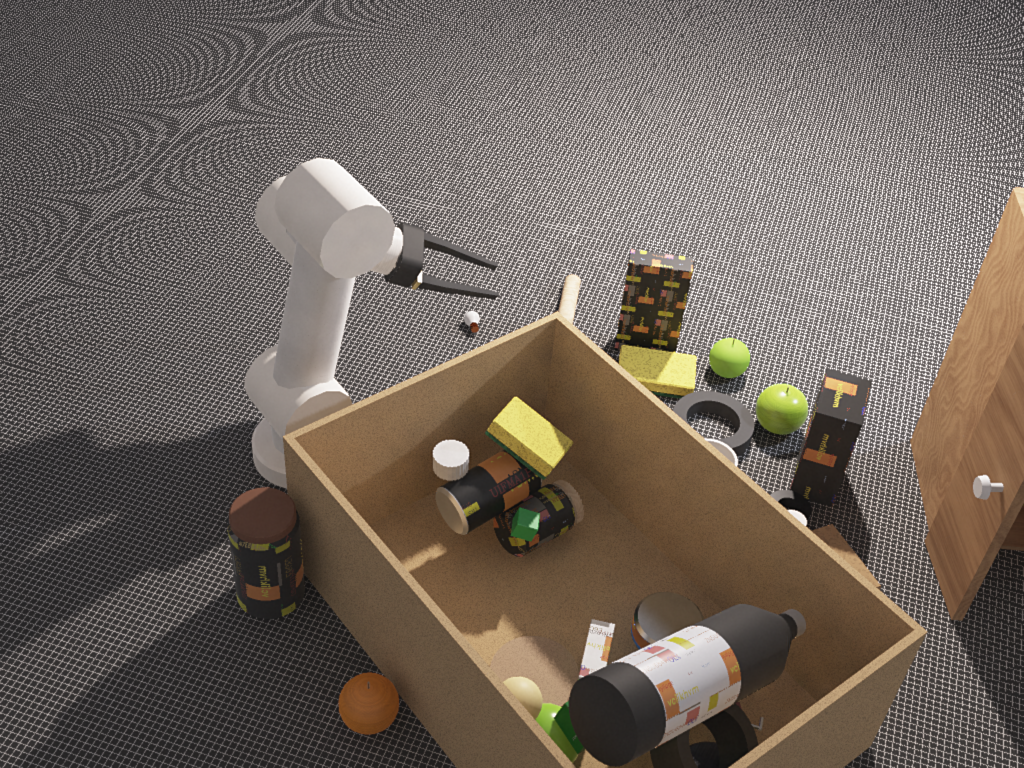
* **distance camera to the can at (x=485, y=492):** 1.5 metres
* **range to point (x=302, y=227):** 1.4 metres
* **the sponge at (x=660, y=370) minus point (x=268, y=606) depth:** 0.4 metres
* **point (x=385, y=586) distance from viewpoint:** 1.3 metres
* **direct distance the box at (x=830, y=437)–the can at (x=485, y=492):** 0.5 metres
* **the box at (x=830, y=437) distance from viewpoint:** 1.6 metres
